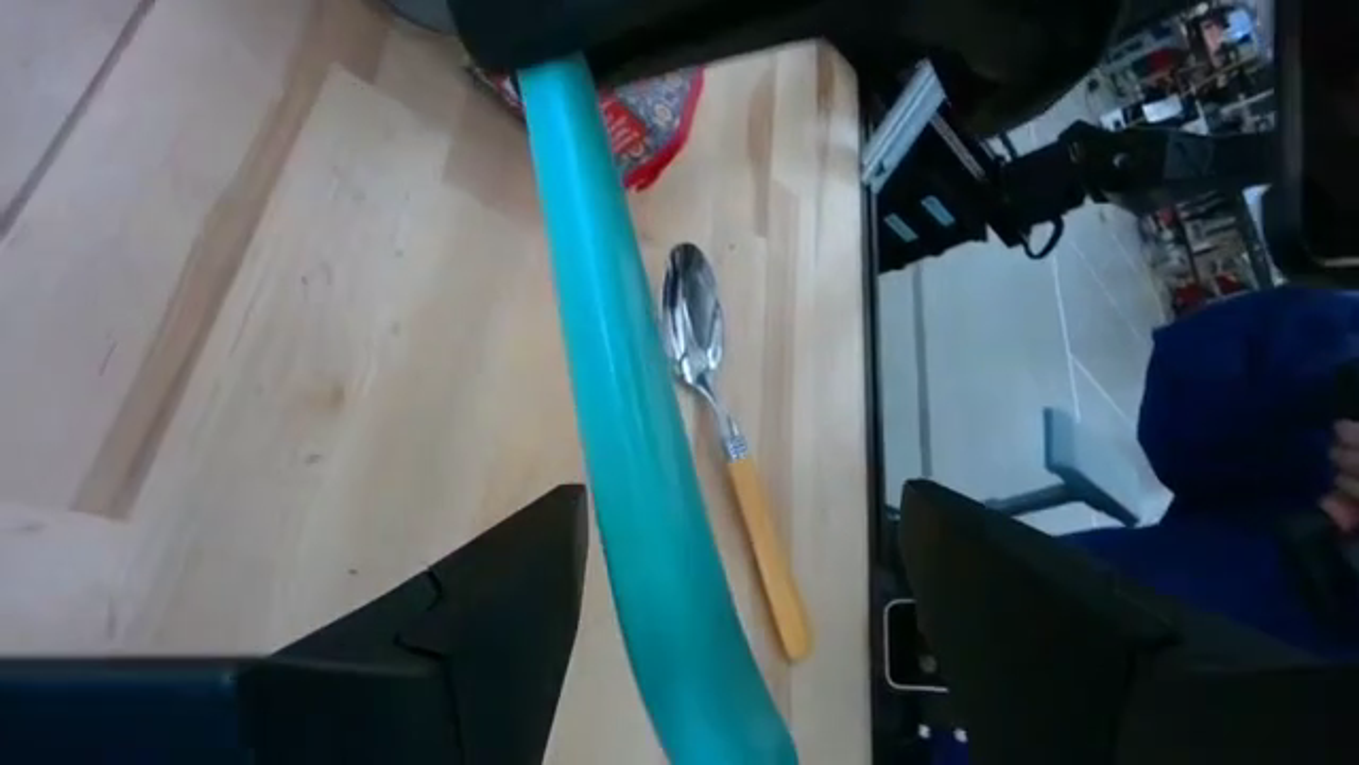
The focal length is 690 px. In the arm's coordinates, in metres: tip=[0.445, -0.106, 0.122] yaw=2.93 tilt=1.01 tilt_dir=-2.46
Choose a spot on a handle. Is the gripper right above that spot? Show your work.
Handle: pixel (627, 404)
Going straight down, the gripper lands at: (395, 573)
Gap right in the image ≈ -0.035 m, after correcting for the viewing angle (in raw pixels, the point is right of the landing spot)
Gap up in the image ≈ 0.006 m
Image right, in the arm's axes = (cos(yaw), sin(yaw)) = (cos(2.93), sin(2.93)) = (-0.978, 0.210)
Image up, in the arm's axes = (-sin(yaw), cos(yaw)) = (-0.210, -0.978)
Move = gap right × image right + gap up × image up = -0.035 × (-0.978, 0.210) + 0.006 × (-0.210, -0.978) = (0.033, -0.013) m
Target = tip + move = (0.445, -0.106) + (0.033, -0.013) = (0.478, -0.119) m
Length of the move = √(0.033² + (-0.013)²) = 0.035 m
Lined up (within 0.02 m)? 0.035 ≥ 0.02, so no
